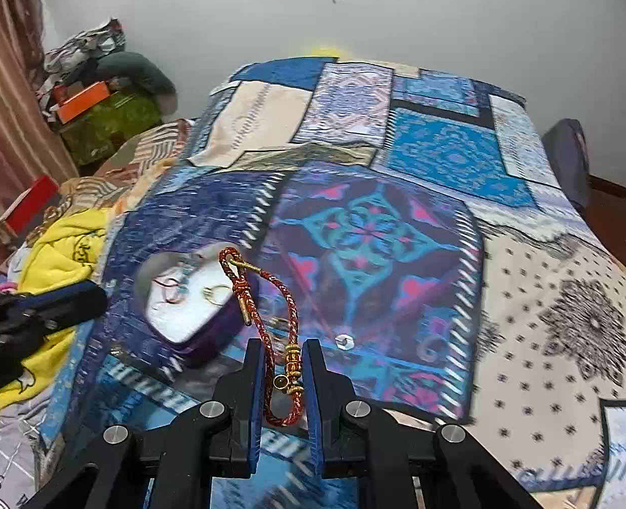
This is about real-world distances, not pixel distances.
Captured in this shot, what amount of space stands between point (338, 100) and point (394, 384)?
1.905 ft

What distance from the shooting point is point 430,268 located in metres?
0.239

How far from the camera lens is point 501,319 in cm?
21.0

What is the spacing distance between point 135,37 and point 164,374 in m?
1.865

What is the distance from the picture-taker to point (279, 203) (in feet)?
1.000

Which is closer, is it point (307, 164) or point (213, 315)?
point (213, 315)

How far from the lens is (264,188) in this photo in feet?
1.039

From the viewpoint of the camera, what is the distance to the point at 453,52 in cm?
104.1

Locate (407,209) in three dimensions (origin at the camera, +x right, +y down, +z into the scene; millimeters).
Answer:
(92, -44, 290)

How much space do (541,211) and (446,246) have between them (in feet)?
0.762

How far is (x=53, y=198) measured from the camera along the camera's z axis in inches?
36.16

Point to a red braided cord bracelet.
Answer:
(260, 292)

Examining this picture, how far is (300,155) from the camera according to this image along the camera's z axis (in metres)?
0.405

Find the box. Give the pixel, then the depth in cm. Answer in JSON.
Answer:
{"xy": [192, 313], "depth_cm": 21.2}

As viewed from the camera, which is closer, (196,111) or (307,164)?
(307,164)

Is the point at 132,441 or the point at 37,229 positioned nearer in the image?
the point at 132,441

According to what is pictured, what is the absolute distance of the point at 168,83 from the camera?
4.577 feet

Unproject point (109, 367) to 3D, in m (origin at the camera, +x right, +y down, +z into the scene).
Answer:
(-0.164, 0.091, 0.201)

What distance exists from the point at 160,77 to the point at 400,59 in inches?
47.35
